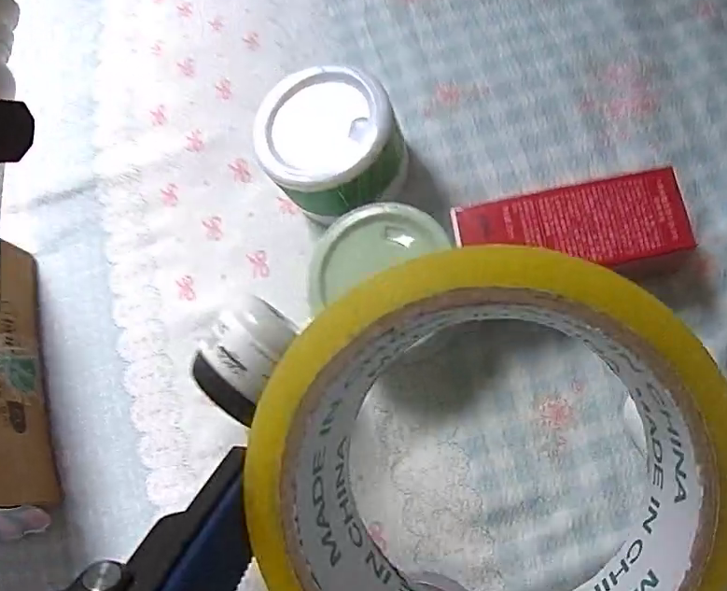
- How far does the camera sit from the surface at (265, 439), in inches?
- About 4.0 in from the camera.
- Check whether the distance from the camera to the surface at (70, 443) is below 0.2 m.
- nope
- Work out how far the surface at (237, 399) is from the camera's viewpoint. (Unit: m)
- The surface at (237, 399) sits about 0.266 m away.
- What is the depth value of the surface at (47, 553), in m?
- 0.317 m, roughly.
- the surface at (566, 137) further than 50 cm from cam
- nope
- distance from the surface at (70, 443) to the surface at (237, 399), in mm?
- I get 157 mm.
